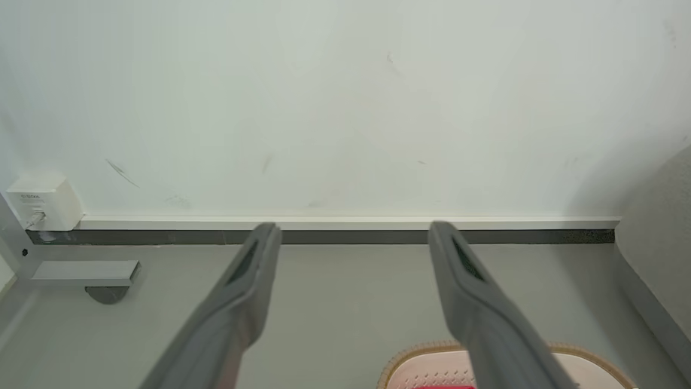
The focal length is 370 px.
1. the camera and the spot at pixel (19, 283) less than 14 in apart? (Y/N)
N
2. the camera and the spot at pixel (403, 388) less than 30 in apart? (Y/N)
Y
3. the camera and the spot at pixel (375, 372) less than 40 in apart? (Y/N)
Y
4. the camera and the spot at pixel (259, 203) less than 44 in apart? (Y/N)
Y
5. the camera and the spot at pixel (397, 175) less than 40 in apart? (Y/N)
Y
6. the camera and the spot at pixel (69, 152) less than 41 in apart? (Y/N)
Y
